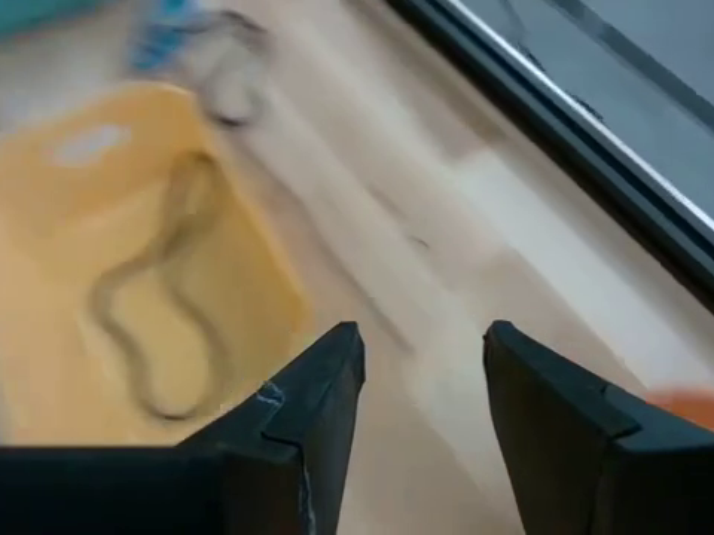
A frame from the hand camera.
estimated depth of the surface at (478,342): 22 centimetres
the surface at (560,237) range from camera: 24 centimetres
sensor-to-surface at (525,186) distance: 25 centimetres
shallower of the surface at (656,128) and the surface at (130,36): The surface at (130,36)
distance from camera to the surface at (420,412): 21 centimetres
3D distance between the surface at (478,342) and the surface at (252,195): 14 centimetres
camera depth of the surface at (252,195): 26 centimetres
